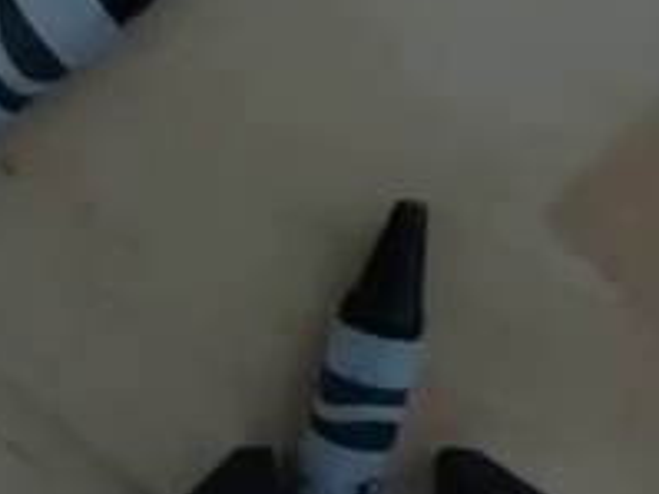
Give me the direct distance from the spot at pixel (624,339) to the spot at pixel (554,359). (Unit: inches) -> 0.3 in
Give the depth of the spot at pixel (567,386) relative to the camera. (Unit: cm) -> 10.4 cm
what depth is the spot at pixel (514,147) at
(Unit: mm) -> 98 mm
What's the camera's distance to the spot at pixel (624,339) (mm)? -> 103 mm
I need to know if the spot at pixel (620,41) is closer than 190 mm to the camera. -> yes
